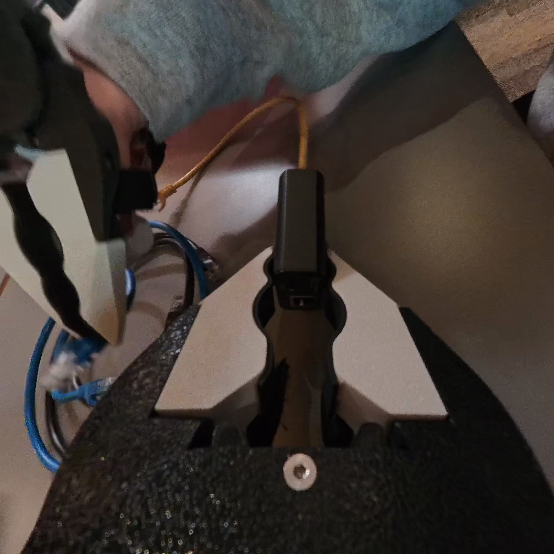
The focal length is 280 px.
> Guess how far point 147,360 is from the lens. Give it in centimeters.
I'd estimate 7.7 cm.
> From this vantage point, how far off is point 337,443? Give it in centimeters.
It's roughly 12.4 cm from the lens.
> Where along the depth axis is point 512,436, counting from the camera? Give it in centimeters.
Around 5.4 cm.
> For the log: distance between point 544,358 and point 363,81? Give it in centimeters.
My estimate is 22.4 cm.
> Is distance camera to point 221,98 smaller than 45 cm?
Yes.
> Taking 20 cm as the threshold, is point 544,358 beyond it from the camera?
No.
